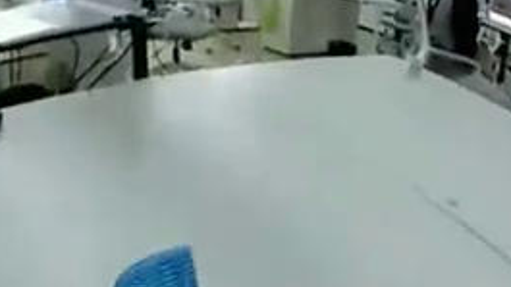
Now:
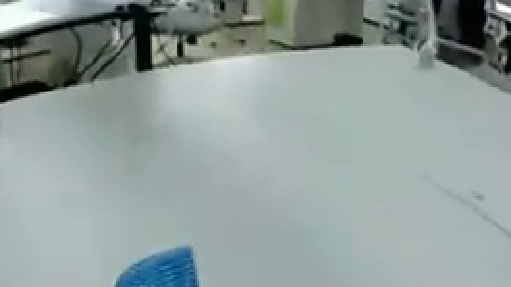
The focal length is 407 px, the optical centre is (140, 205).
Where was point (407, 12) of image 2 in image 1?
[402, 20]
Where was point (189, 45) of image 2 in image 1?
[185, 50]
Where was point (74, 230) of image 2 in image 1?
[76, 232]
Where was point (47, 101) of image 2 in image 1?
[47, 108]
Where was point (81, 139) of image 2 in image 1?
[82, 146]
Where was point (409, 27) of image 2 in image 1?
[404, 35]
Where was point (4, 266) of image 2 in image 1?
[11, 266]
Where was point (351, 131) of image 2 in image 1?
[339, 141]
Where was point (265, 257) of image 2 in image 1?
[253, 259]
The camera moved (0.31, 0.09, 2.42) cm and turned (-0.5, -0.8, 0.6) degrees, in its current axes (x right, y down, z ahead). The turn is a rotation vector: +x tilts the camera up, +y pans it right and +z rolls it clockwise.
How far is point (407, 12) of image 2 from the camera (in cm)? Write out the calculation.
In image 1: (402, 20)
Lens distortion: too large to triangulate
Estimated depth ~ 348.2 cm
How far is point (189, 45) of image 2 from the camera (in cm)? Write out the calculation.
In image 1: (185, 50)
Lens distortion: too large to triangulate
Estimated depth ~ 324.0 cm
